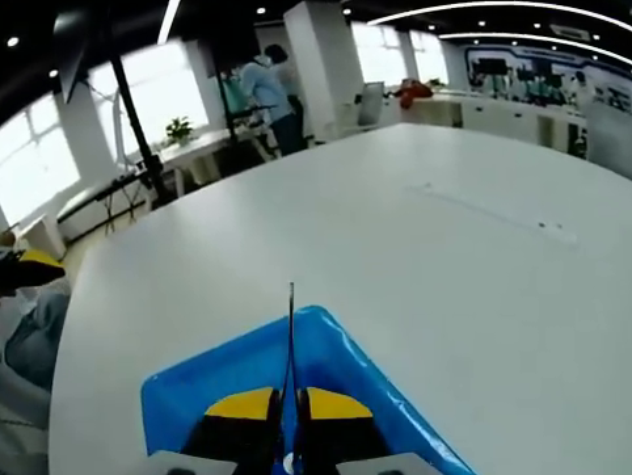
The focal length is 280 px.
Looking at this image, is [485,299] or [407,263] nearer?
[485,299]

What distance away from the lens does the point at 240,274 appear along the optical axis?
0.300 m

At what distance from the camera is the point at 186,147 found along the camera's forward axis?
207.1 centimetres

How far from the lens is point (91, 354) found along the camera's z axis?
0.679ft

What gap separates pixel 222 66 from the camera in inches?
54.19

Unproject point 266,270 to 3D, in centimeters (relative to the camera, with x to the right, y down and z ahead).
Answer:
(-5.3, 3.7, 29.7)

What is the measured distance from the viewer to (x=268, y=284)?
27.7 centimetres

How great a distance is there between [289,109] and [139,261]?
71.28 inches

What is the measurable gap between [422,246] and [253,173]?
51.2 cm

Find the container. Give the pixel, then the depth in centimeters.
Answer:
[401,411], 9.4 centimeters

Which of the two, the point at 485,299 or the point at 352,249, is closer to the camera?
the point at 485,299

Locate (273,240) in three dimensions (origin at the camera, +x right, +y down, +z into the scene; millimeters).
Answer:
(-55, 4, 355)

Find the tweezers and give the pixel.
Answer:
[291,333]

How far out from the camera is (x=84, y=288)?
338 millimetres

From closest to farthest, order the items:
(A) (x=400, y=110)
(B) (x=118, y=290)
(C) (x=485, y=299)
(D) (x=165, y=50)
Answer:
(C) (x=485, y=299) → (B) (x=118, y=290) → (A) (x=400, y=110) → (D) (x=165, y=50)

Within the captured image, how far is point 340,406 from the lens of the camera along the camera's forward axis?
3.34 inches

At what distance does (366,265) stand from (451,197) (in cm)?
20.7

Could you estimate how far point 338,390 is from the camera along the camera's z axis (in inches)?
6.10

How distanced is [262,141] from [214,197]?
1616mm
